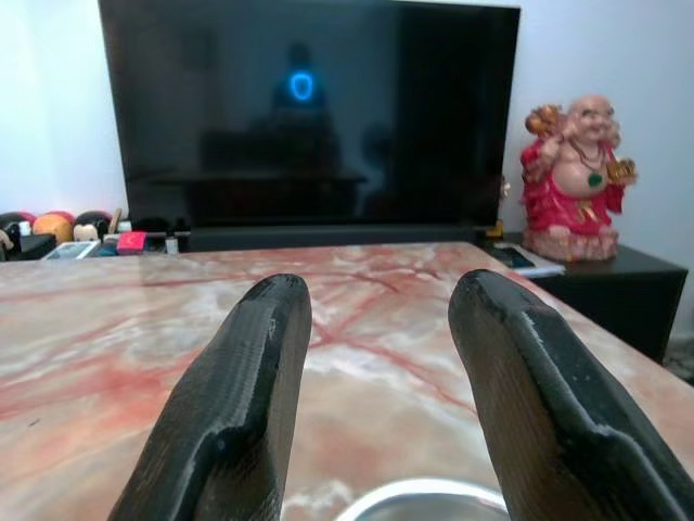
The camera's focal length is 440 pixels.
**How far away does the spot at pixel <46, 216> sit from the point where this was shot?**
125.3 centimetres or so.

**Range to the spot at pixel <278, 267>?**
It's about 67.3 centimetres away.

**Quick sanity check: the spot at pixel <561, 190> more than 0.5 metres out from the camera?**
Yes.

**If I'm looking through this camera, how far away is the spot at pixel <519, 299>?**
8.0 centimetres from the camera.

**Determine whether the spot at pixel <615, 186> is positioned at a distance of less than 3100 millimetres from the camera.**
Yes.

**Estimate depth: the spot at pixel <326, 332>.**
Estimated at 46.7 centimetres.

